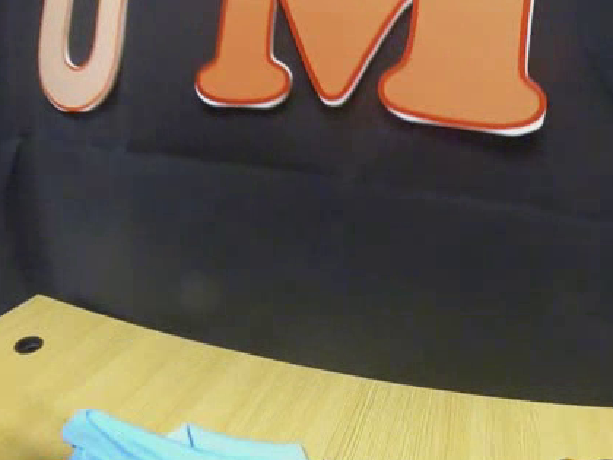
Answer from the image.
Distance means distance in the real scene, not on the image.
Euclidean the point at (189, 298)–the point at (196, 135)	24 centimetres
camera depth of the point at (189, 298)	61 centimetres
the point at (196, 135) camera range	50 centimetres
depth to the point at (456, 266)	44 centimetres
